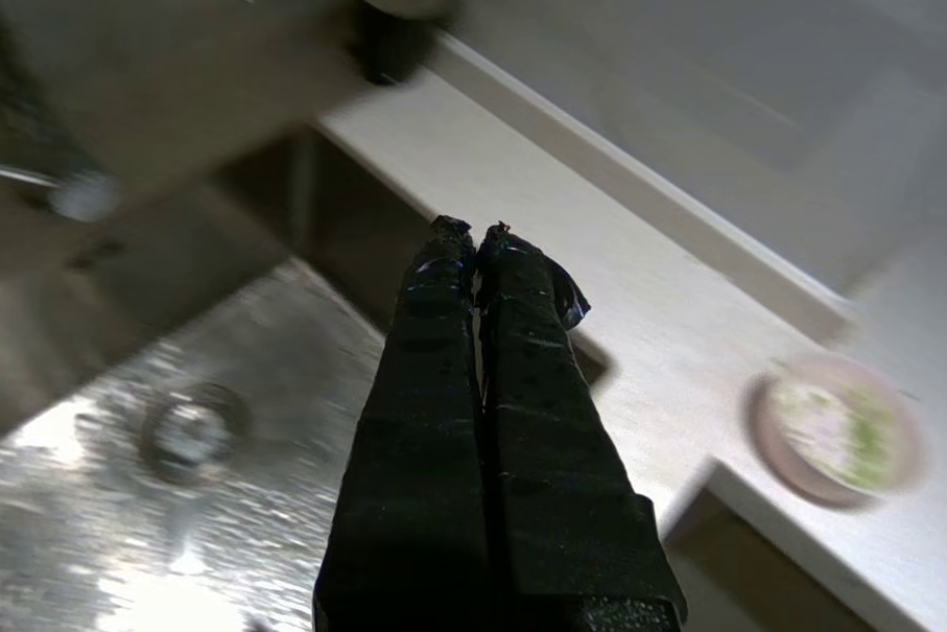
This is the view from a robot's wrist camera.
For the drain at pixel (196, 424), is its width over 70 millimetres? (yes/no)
yes
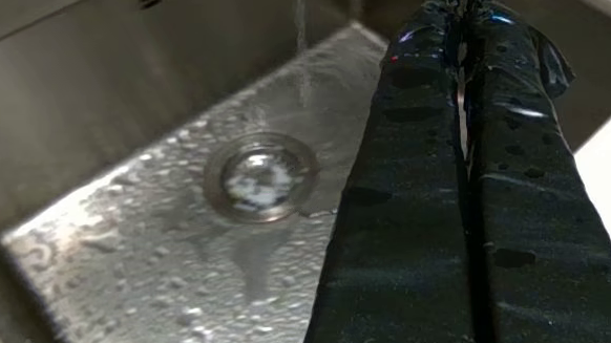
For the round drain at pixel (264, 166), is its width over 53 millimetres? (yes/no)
yes
